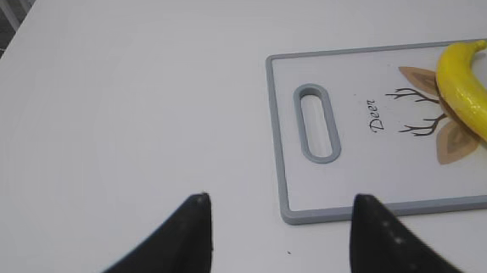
Say someone nudges the banana straight away from the middle of the picture. Would it slide left or right? Right
Is the statement 'the banana is to the right of the gripper, as the camera sees it' false or true? True
